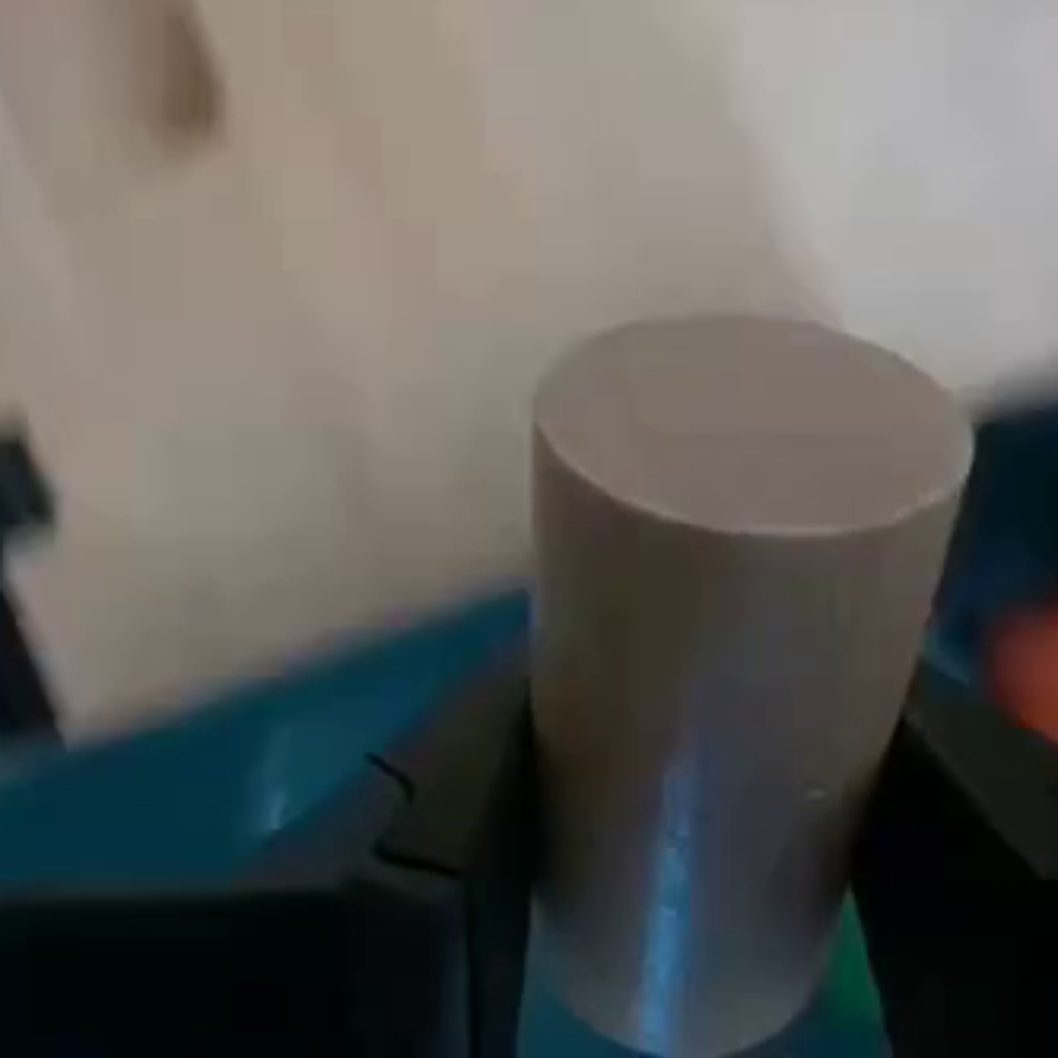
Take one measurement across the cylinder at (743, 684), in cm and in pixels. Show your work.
Actual span ≈ 2.7 cm
Edges: (532, 682), (903, 686)
Apparent span = √((903 - 532)² + (686 - 682)²) = 371 px
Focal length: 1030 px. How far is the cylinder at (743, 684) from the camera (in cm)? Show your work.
Depth = focal length × actual span / apparent span = 1030 × 2.7 / 371 = 7.5 cm
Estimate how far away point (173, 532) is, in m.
0.231
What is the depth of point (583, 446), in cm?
6.8
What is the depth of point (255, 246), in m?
0.221
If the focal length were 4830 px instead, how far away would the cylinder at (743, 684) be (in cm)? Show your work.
Depth = focal length × actual span / apparent span = 4830 × 2.7 / 371 = 35.2 cm
